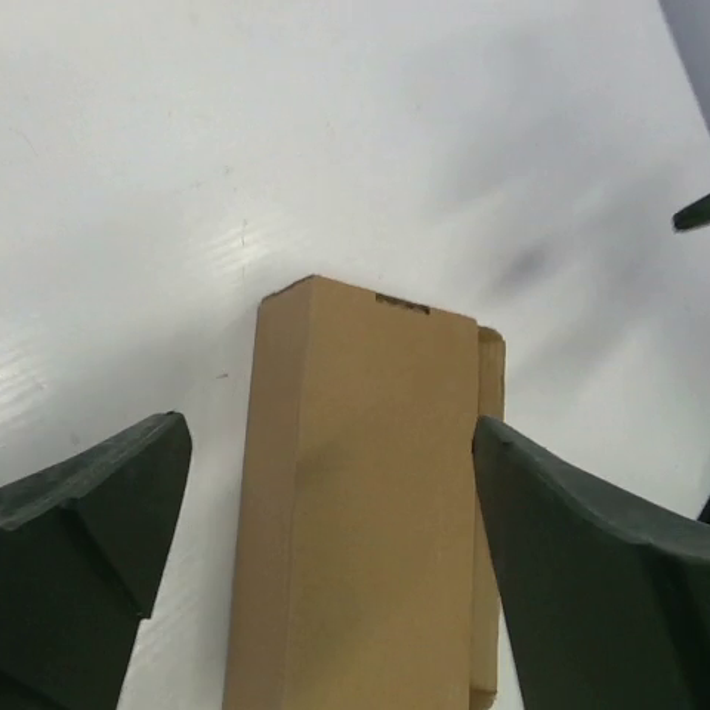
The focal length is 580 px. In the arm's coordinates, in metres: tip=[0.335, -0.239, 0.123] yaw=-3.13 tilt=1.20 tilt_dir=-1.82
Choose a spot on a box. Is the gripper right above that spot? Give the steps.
Box: at (364, 595)
Going straight down, the gripper lands at: (185, 442)
Error right in the picture ≈ 0.060 m
Error up in the picture ≈ -0.060 m
Picture right, in the arm's axes = (cos(yaw), sin(yaw)) = (cos(-3.13), sin(-3.13)) = (-1.000, -0.012)
Picture up, in the arm's axes = (-sin(yaw), cos(yaw)) = (0.012, -1.000)
Move = error right * picture right + error up * picture up = 0.060 * (-1.000, -0.012) + (-0.060) * (0.012, -1.000) = (-0.061, 0.059) m
New position = tip + move = (0.335, -0.239) + (-0.061, 0.059) = (0.274, -0.180) m
Length of the move = sqrt((-0.061)^2 + 0.059^2) = 0.085 m
Lined up (within 0.02 m)? 0.085 >= 0.02, so no
